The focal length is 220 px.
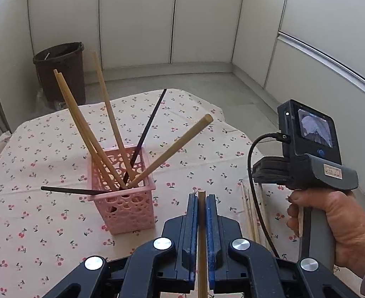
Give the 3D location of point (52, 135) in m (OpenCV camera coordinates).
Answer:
(-0.295, -0.031, 0.433)

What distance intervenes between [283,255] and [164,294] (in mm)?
174

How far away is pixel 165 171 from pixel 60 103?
752 millimetres

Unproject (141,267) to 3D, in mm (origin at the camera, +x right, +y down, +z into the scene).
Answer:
(-15, 40, 66)

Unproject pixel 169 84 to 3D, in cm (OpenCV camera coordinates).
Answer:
(-7.5, -36.2, 120.4)

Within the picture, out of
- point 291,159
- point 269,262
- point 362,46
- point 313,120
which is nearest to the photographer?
point 269,262

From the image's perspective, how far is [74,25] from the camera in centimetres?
90.1

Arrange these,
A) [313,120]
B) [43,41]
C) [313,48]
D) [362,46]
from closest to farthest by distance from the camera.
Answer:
[313,120]
[362,46]
[313,48]
[43,41]

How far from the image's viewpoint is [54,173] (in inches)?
14.08

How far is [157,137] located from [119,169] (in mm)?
156

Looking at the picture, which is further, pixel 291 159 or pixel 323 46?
pixel 323 46

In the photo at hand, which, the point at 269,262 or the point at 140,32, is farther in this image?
the point at 140,32

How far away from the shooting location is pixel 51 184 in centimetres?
34.0

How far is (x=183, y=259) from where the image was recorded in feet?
0.243

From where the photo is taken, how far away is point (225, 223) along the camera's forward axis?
9.5 cm

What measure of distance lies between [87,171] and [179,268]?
346 millimetres

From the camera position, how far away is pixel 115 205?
0.236 metres

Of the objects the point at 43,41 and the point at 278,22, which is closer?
the point at 278,22

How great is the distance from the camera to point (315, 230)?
16.8cm

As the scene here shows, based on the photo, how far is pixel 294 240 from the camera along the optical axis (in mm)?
281

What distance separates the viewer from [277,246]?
0.278 m

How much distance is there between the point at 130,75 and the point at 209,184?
1045mm

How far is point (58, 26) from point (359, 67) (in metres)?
1.329
